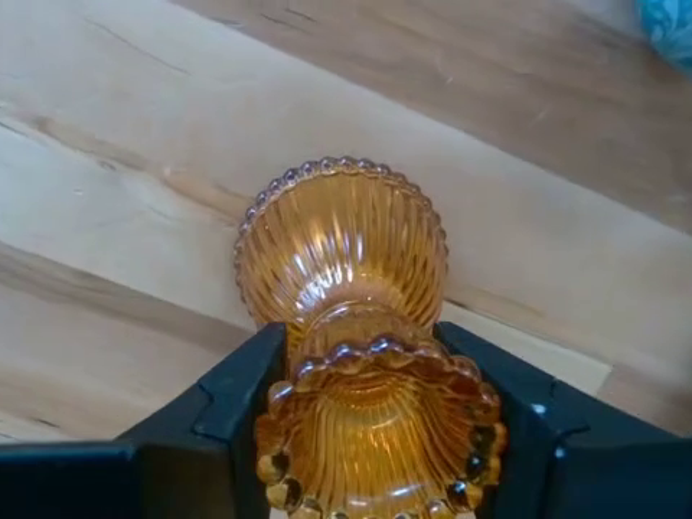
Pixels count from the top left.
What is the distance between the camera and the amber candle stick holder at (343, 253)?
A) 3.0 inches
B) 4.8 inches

B

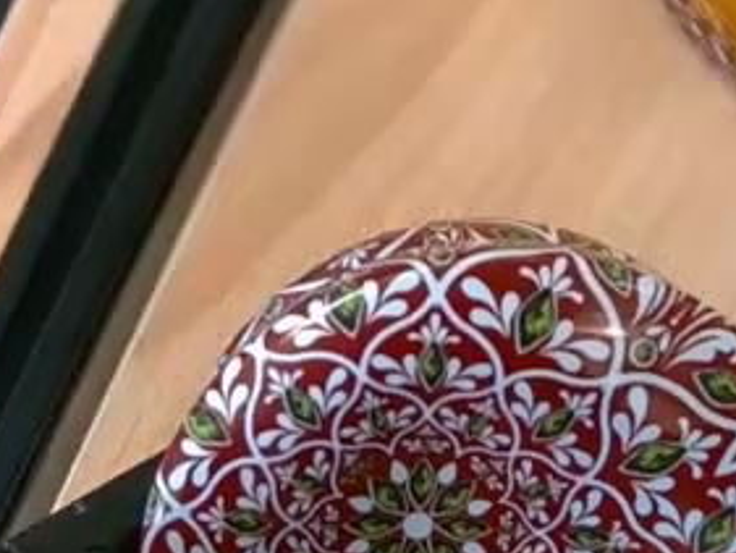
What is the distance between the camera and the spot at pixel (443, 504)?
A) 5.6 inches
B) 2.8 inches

B

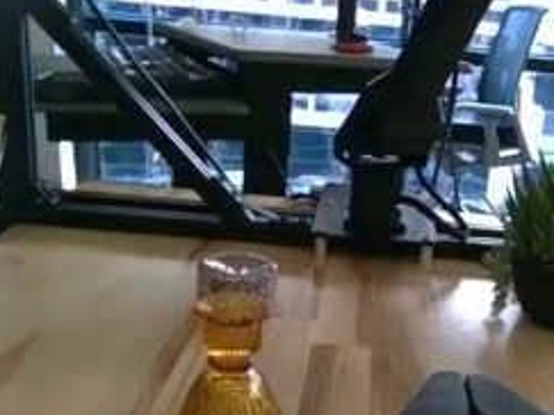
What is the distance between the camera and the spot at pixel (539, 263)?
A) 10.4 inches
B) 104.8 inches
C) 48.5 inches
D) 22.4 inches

D

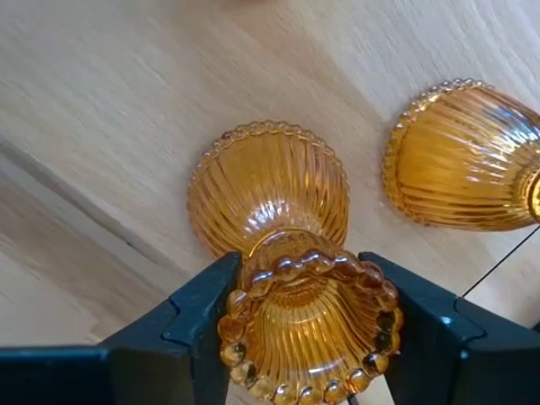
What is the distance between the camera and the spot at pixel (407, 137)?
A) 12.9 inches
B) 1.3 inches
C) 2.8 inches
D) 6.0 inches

D

